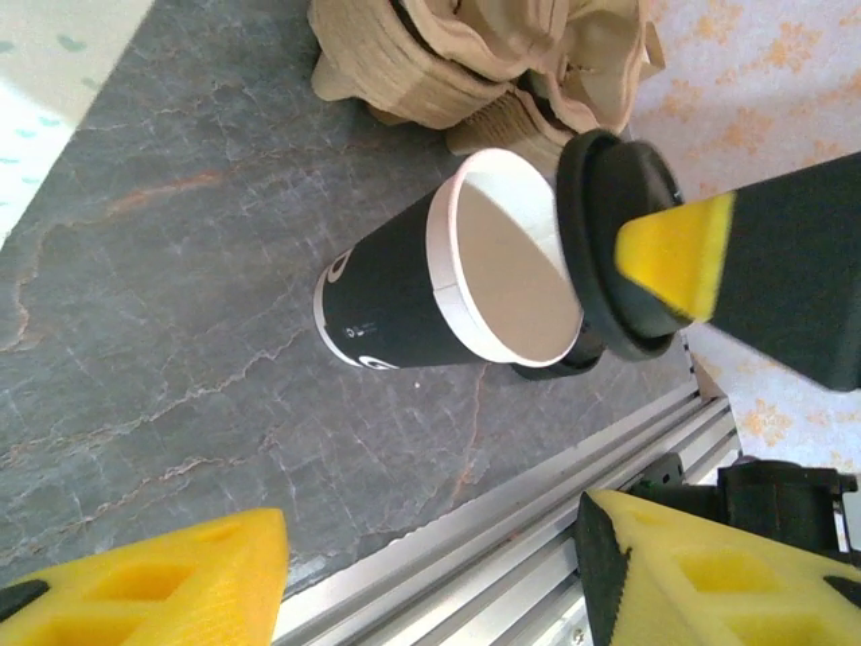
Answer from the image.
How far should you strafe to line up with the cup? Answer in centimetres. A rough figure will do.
1 centimetre to the right

